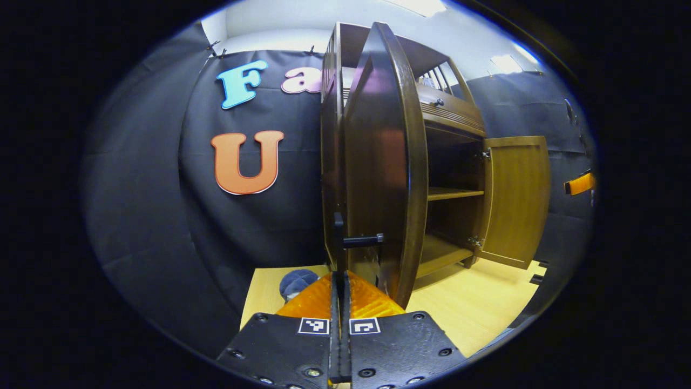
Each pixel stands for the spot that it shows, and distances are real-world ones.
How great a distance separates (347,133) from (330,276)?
25.4 cm

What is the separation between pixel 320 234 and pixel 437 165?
25.05 inches

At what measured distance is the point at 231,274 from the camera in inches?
23.47

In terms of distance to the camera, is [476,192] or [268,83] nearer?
[476,192]

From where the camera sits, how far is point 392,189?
13.1cm

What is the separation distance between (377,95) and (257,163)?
0.608 meters

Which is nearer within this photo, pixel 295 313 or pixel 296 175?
pixel 295 313

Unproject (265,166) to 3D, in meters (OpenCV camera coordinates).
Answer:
(-0.307, -0.136, 0.623)

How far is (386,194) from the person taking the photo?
0.467ft

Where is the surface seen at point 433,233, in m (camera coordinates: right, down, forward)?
(0.444, 0.205, 0.754)

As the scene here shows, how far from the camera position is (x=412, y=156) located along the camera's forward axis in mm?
104

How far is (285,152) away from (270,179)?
0.449ft

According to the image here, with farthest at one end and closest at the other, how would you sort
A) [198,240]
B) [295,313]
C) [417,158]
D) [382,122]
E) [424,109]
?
[198,240] > [424,109] > [382,122] > [417,158] > [295,313]

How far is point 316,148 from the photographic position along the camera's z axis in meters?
0.686

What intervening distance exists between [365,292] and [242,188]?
2.146 ft

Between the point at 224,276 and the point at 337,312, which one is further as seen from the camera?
the point at 224,276

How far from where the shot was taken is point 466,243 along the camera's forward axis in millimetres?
543

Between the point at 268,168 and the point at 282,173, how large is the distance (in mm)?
60

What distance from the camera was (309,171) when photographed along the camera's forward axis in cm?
68.5

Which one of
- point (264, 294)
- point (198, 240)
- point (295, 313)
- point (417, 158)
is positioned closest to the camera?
point (295, 313)

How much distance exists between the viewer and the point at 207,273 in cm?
49.7

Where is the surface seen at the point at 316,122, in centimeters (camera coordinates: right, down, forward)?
(-11.8, -36.6, 67.7)

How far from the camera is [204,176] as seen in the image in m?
0.531
